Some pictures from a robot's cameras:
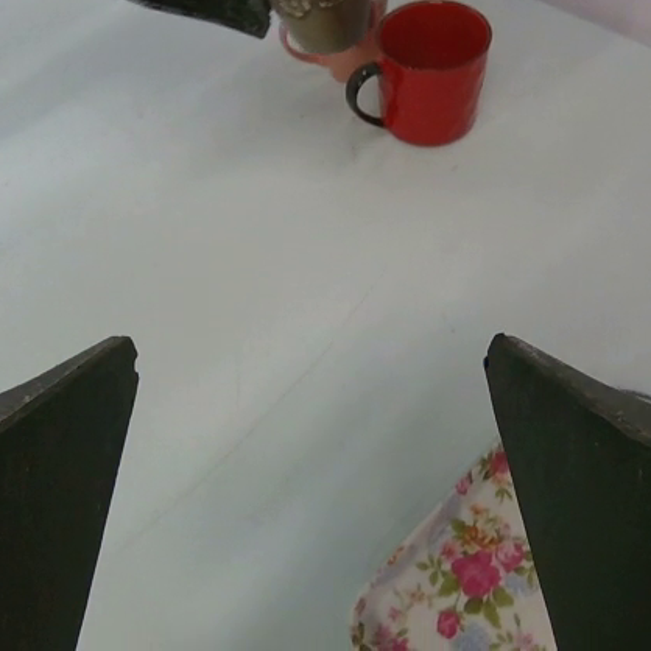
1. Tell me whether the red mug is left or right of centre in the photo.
right
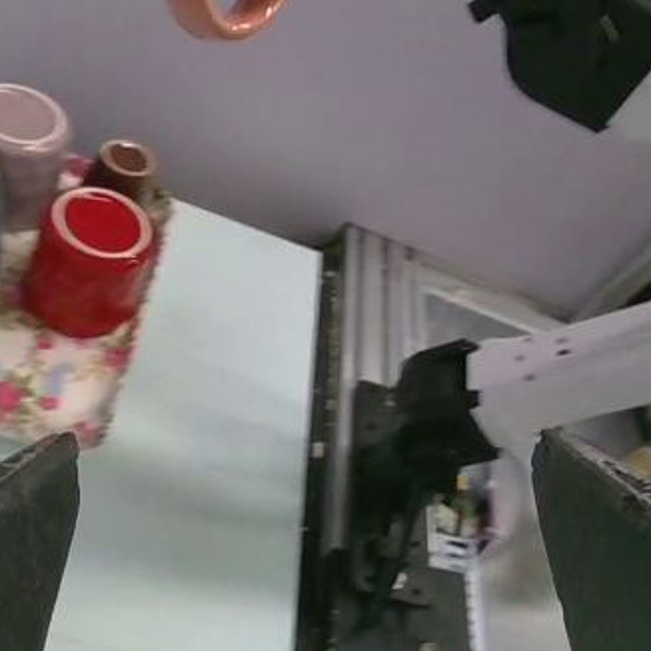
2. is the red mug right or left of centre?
left
